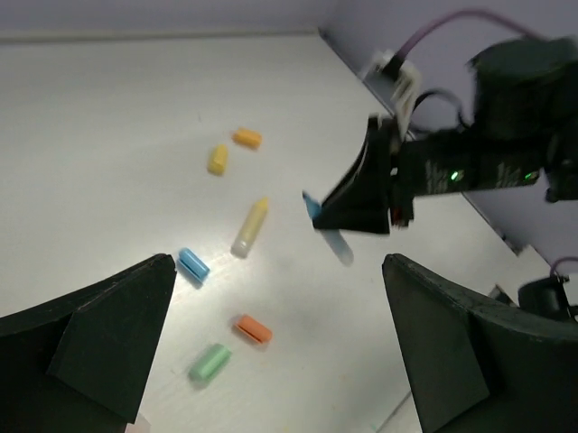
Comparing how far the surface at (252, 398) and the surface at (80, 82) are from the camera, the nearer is the surface at (252, 398).
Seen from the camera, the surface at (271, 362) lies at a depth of 16.0 inches.
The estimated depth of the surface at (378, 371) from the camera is 18.0 inches.
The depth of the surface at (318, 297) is 18.9 inches.
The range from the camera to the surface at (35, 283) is 13.8 inches.
